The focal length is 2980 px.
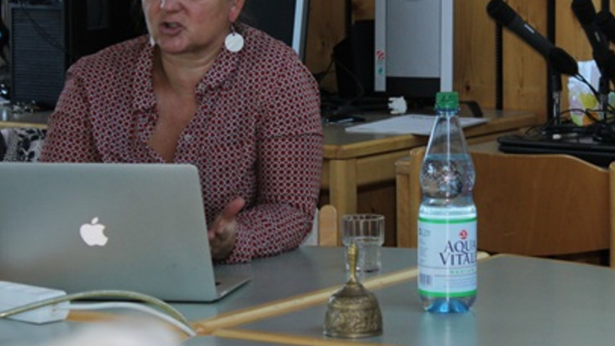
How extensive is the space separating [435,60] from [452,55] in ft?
0.19

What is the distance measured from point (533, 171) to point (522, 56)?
336 cm

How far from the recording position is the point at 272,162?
5852 millimetres

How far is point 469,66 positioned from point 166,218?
16.7 feet

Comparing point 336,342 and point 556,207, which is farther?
point 556,207

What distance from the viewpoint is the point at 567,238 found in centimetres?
567

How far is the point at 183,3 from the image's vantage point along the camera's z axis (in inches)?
240

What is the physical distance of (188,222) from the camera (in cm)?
431

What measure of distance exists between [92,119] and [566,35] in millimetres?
3030

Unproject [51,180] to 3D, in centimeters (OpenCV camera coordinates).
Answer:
(-38, 1, 438)

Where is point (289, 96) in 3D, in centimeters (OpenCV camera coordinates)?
(-4, -15, 596)

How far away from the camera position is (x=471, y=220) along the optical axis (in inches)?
165

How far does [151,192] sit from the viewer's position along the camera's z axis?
14.1 ft

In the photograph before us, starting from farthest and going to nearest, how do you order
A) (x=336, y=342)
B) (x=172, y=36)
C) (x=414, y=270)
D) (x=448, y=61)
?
1. (x=448, y=61)
2. (x=172, y=36)
3. (x=414, y=270)
4. (x=336, y=342)

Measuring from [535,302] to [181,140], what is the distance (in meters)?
1.57

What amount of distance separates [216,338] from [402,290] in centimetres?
65

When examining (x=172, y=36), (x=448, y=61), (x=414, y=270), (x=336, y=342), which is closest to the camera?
(x=336, y=342)

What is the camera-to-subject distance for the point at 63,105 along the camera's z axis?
20.1 feet

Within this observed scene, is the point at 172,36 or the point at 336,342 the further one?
the point at 172,36

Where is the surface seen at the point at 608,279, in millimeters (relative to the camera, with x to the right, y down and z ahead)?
(488, 173, 4824)

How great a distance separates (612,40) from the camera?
763 centimetres

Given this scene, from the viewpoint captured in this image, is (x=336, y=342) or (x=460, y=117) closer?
(x=336, y=342)

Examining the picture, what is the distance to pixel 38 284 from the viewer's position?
4.58 m
